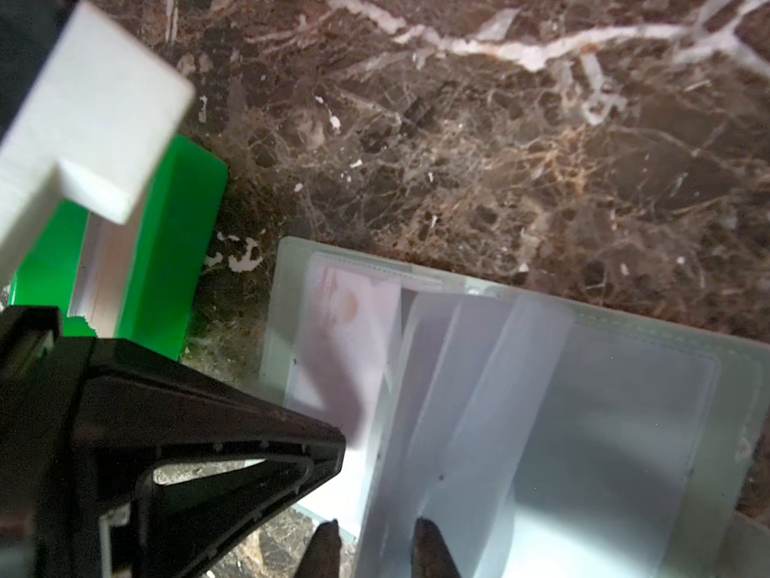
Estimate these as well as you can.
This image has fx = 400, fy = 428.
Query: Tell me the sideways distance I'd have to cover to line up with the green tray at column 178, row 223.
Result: It's 8.2 cm to the left.
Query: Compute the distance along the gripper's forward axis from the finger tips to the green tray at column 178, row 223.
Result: Around 11.1 cm to go.
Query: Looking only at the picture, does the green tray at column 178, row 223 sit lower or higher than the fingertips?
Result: In the picture, the green tray at column 178, row 223 appears higher than the fingertips.
